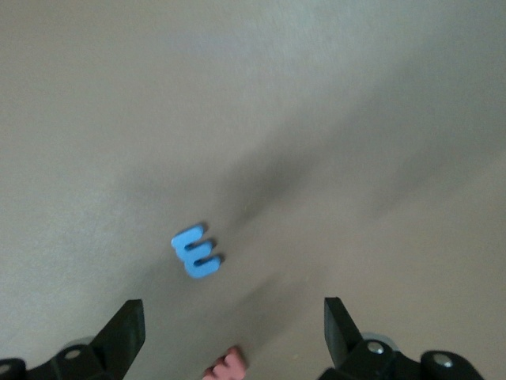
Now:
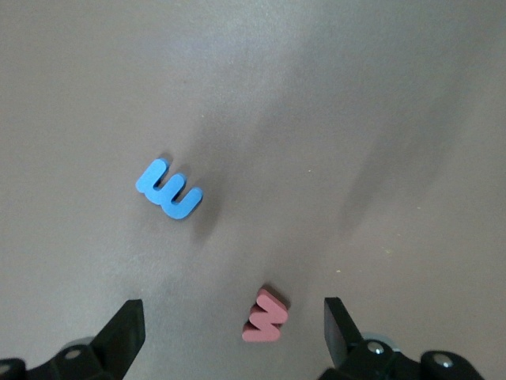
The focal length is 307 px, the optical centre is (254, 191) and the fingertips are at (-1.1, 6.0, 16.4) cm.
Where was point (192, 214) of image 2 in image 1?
[206, 277]
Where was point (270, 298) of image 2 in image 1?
[235, 357]
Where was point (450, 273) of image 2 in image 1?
out of view
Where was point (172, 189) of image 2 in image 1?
[199, 254]
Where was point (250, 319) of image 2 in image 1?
[214, 369]
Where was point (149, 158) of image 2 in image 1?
[189, 221]
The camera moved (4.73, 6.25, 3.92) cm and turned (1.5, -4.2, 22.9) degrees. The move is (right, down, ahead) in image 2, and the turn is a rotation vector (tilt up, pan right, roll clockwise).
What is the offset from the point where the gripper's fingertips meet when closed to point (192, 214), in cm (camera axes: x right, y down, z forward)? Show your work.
In image 1: (206, 277)
Lens distortion: small
Corrected for the turn = (206, 277) rotated by (-1.5, 4.2, -22.9) degrees = (267, 293)
Disparity in y = 293 - 214 = 79 px
Pixels from centre = 293 - 191 = 102 px
Depth = (focal length * move down - pixels from centre * move ahead) / disparity = (307 * 6.25 - 102 * 3.92) / 79 = (1918.75 - 399.84) / 79 = 1518.91 / 79 = 19.2 cm
Right of the camera = (x - centre x) * depth / focal length = (192 - 254) * 19.2 / 307 = -3.9 cm
Down from the camera = (y - centre y) * depth / focal length = (214 - 191) * 19.2 / 307 = 1.4 cm
From the fingertips = (right, down, depth) - fingertips = (-3.9, 1.4, 19.2) - (-1.1, 6.0, 16.4) = (-2.8, -4.6, 2.8) cm
Is that point where the fingertips would close? no
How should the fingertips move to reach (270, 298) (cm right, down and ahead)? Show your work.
In image 1: (235, 357)
Lens distortion: small
Corrected for the turn = (235, 357) rotated by (-1.5, 4.2, -22.9) degrees = (326, 358)
Disparity in y = 358 - 298 = 60 px
Pixels from centre = 358 - 191 = 167 px
Depth = (focal length * move down - pixels from centre * move ahead) / disparity = (307 * 6.25 - 167 * 3.92) / 60 = (1918.75 - 654.64) / 60 = 1264.11 / 60 = 21.1 cm
Right of the camera = (x - centre x) * depth / focal length = (270 - 254) * 21.1 / 307 = 1.1 cm
Down from the camera = (y - centre y) * depth / focal length = (298 - 191) * 21.1 / 307 = 7.4 cm
From the fingertips = (right, down, depth) - fingertips = (1.1, 7.4, 21.1) - (-1.1, 6.0, 16.4) = (2.2, 1.4, 4.7) cm
Is that point where the fingertips would close? no
